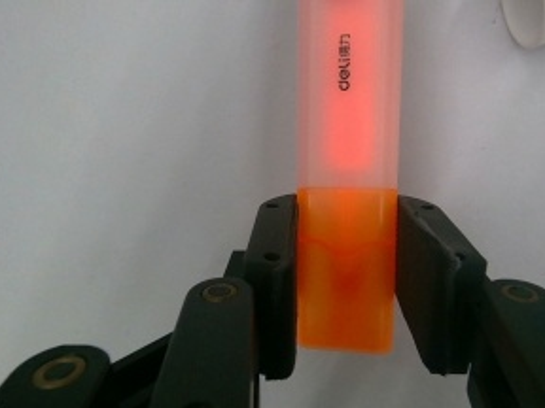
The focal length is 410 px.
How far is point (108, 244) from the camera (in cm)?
13.7
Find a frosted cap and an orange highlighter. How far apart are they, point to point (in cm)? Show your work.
Frosted cap: at (542, 19), depth ≈ 10.4 cm
Orange highlighter: at (349, 29), depth ≈ 8.7 cm
Difference across the image ≈ 5.2 cm
Depth difference = 10.4 - 8.7 = 1.7 cm
Straight-line distance = √(difference across the image² + depth difference²) = √(5.2² + 1.7²) = 5.5 cm
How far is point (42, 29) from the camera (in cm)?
13.7
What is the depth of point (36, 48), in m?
0.137
